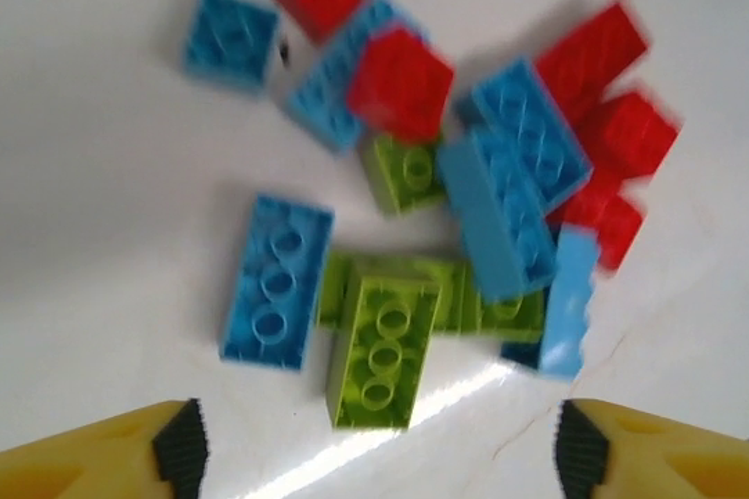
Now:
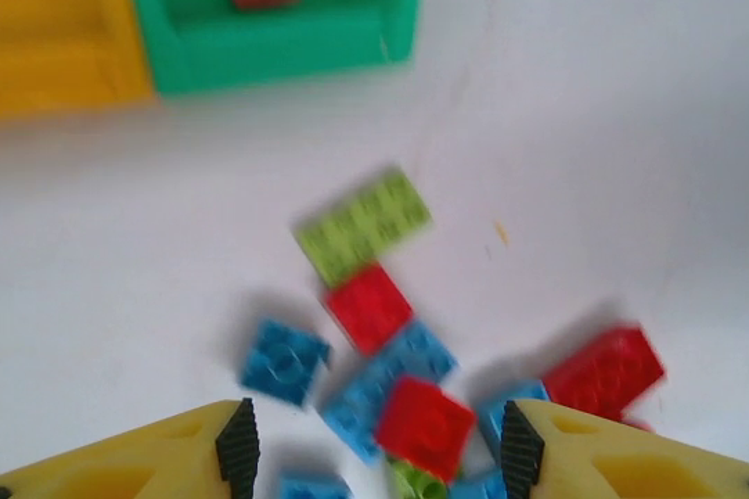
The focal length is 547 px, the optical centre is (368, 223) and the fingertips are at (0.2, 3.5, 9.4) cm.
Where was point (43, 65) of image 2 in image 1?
out of view
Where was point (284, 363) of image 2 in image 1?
[233, 38]
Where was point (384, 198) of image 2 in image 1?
out of view
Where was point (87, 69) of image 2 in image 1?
out of view
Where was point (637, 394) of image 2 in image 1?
[624, 69]
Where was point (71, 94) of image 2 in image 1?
out of view
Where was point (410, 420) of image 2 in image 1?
[387, 69]
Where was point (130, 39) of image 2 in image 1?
out of view
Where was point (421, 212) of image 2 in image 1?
out of view
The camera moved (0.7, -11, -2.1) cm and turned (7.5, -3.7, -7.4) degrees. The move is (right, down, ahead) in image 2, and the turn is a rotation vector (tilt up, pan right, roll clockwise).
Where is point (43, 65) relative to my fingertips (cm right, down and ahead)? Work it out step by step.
Match in image 1: out of view, so can't triangulate
Depth by eye ~ 21.2 cm
Right of the camera ~ -12.8 cm
Down from the camera ~ -6.2 cm
From the fingertips = (right, down, depth) - fingertips = (-12.8, -6.2, 21.2) - (0.2, 3.5, 9.4) = (-13.0, -9.7, 11.8) cm
Between the fingers? no
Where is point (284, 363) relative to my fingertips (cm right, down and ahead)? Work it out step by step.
Match in image 1: (233, 38)
Lens distortion: small
With the camera's turn undone = (233, 38) rotated by (-7.5, 3.7, 7.4) degrees = (293, 104)
Disparity in y = 104 - 363 = -259 px
Pixels from centre = 104 - 223 = -119 px
Depth = (focal length * move down - pixels from centre * move ahead) / disparity = (547 * (-11) - (-119) * (-2.1)) / (-259) = (-6017 - 249.9) / (-259) = -6266.9 / (-259) = 24.2 cm
Right of the camera = (x - centre x) * depth / focal length = (284 - 368) * 24.2 / 547 = -3.7 cm
Down from the camera = (y - centre y) * depth / focal length = (363 - 223) * 24.2 / 547 = 6.2 cm
From the fingertips = (right, down, depth) - fingertips = (-3.7, 6.2, 24.2) - (0.2, 3.5, 9.4) = (-3.9, 2.7, 14.8) cm
Between the fingers? no
